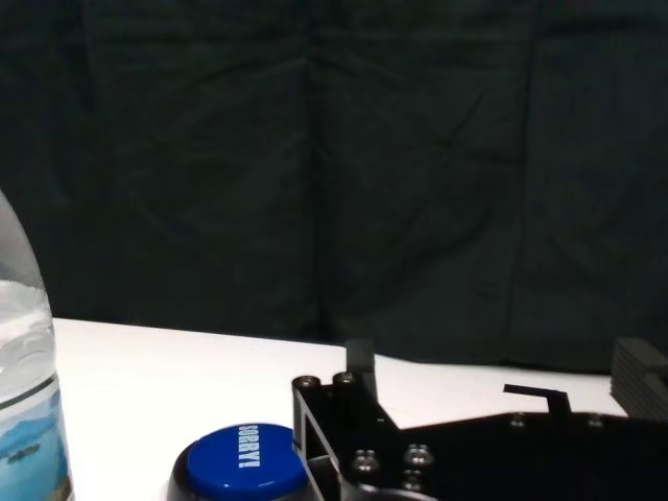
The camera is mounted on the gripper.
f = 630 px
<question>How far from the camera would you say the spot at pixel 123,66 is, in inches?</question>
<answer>about 20.6 inches</answer>
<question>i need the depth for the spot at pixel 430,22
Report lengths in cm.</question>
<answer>about 46.5 centimetres</answer>
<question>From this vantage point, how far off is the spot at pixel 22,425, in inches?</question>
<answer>about 7.6 inches</answer>
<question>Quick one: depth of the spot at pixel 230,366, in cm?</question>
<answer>about 52.5 centimetres</answer>
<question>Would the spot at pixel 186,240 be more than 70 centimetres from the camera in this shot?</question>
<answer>no</answer>
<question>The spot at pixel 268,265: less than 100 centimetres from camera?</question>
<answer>yes</answer>
